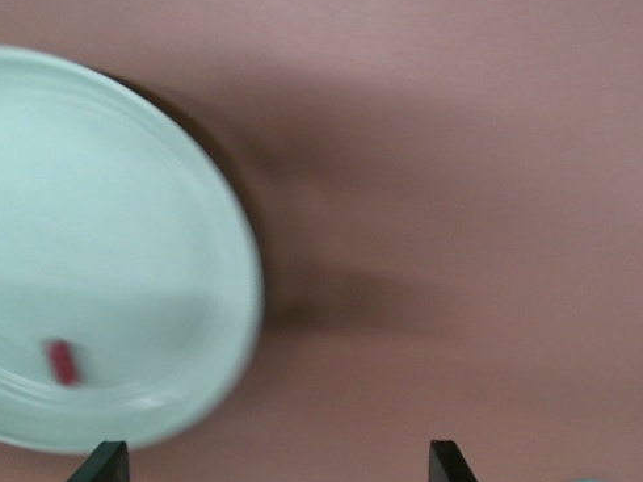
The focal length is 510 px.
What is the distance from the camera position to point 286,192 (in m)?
0.240

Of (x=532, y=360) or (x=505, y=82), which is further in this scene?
(x=532, y=360)

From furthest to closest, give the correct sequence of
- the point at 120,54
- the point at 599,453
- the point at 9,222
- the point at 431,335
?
the point at 599,453 → the point at 431,335 → the point at 9,222 → the point at 120,54

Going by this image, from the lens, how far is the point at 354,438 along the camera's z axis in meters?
0.294

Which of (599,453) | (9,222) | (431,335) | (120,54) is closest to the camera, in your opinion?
(120,54)

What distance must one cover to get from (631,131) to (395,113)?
109 millimetres

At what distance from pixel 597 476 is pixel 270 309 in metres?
0.230

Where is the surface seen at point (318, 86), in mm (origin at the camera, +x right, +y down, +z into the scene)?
(-2, -67, 223)

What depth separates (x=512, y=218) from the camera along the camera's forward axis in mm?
248

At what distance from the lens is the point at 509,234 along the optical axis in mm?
250

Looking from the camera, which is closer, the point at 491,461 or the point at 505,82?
the point at 505,82

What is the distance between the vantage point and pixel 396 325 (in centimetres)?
26.7

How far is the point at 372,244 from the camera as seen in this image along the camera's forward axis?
0.250 meters

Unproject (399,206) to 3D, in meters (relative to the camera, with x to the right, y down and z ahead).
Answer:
(0.037, -0.016, 0.244)

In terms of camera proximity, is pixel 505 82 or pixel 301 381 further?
pixel 301 381

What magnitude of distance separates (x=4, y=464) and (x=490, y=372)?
291 mm

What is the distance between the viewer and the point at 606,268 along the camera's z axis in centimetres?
25.8

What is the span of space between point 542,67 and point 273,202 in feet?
0.435

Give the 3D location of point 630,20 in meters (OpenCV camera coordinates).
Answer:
(0.129, -0.092, 0.217)

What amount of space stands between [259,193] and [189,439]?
0.509 feet

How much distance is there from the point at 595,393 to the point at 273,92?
0.241m

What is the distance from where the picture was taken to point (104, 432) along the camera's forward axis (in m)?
0.262

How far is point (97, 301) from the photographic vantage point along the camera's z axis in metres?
0.252
